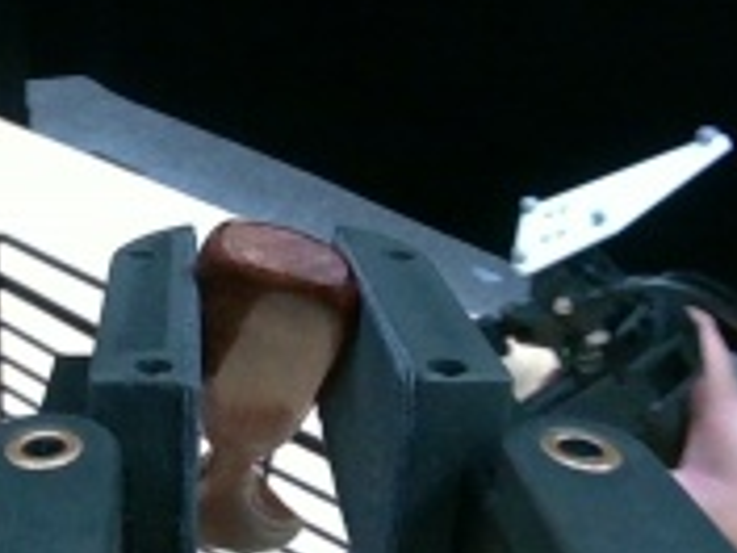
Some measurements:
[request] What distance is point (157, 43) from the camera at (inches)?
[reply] I'd estimate 63.4 inches.
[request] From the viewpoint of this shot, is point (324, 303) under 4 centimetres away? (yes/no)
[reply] no
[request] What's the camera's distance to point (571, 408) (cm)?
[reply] 40.2 centimetres from the camera.
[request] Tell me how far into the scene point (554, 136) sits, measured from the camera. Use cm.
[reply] Maybe 139.2 centimetres.
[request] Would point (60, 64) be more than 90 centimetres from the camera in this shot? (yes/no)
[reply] yes
